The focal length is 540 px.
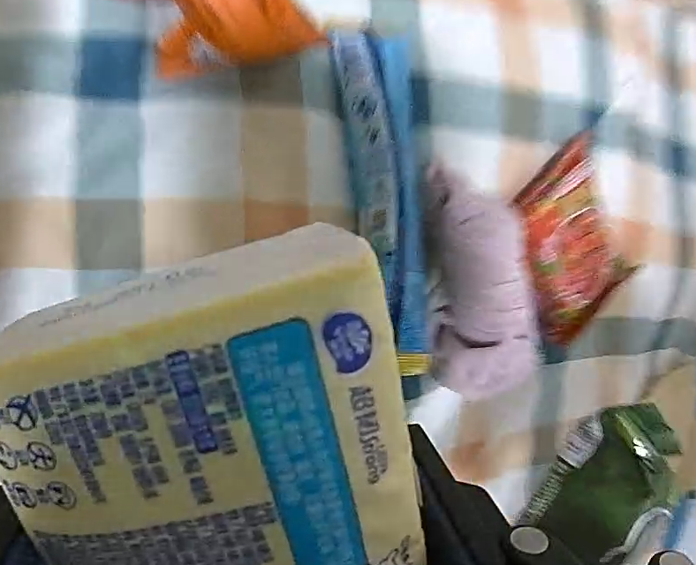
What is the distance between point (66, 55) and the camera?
0.611ft

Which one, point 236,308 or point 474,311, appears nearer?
point 236,308

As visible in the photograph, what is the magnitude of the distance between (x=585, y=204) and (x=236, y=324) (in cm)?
29.4

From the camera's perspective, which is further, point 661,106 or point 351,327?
point 661,106

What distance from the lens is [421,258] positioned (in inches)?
10.39

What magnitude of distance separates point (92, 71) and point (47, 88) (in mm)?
20

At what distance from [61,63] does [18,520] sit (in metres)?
0.18

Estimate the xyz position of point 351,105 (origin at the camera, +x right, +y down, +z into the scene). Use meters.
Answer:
(0.004, -0.083, 0.248)

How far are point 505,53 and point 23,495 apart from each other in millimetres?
302

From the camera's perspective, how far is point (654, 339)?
393mm

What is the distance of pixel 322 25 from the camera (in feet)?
0.78

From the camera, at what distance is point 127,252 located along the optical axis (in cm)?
20.5

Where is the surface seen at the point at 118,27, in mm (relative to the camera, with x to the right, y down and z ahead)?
(-92, -109, 195)

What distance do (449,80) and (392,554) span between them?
0.24 meters

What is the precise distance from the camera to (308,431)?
74mm

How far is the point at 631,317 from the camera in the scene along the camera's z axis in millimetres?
377

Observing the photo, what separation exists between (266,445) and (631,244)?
1.179ft

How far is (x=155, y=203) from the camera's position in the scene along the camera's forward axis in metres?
0.21

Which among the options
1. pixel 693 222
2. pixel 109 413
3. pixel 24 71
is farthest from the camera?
pixel 693 222

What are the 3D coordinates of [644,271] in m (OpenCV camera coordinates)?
(0.229, -0.009, 0.371)

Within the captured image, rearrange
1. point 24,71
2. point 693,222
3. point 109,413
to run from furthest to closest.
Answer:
point 693,222
point 24,71
point 109,413

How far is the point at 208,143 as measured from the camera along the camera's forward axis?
21.9 cm

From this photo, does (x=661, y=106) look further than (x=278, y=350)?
Yes
